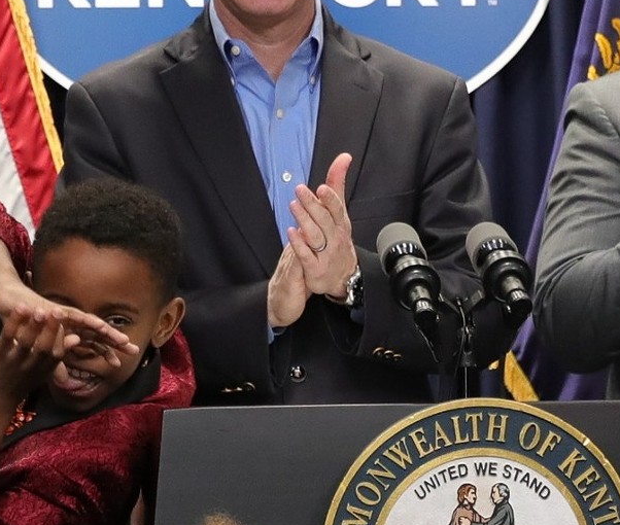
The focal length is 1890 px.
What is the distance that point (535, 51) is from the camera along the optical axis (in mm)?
5567

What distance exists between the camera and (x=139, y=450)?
3.01 m

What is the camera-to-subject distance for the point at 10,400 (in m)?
2.95

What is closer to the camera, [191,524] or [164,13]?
[191,524]

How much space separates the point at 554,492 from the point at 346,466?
29 cm

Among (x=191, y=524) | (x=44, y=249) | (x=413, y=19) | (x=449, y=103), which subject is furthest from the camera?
(x=413, y=19)

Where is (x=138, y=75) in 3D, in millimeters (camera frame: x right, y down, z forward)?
(-337, -368, 3749)

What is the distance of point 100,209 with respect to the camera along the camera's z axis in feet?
10.3

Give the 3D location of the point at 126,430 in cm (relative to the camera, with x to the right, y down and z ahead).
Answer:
(-29, 27, 301)

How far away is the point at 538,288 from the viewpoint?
3671 millimetres

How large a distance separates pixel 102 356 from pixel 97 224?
24 centimetres

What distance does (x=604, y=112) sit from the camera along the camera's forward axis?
12.5ft

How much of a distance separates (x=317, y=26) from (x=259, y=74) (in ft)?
0.52

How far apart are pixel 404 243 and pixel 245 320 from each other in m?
0.60

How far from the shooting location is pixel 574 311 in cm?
353

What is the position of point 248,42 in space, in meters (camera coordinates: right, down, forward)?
(-0.12, -0.44, 3.78)

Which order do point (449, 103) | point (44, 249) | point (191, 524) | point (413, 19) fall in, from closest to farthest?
point (191, 524), point (44, 249), point (449, 103), point (413, 19)

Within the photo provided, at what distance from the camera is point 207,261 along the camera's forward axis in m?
3.61

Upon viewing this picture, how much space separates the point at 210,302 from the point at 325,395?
269 mm

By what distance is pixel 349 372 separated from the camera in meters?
3.42

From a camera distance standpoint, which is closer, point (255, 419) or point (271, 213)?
point (255, 419)

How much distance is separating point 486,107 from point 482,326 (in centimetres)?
267

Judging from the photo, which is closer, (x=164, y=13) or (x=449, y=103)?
(x=449, y=103)
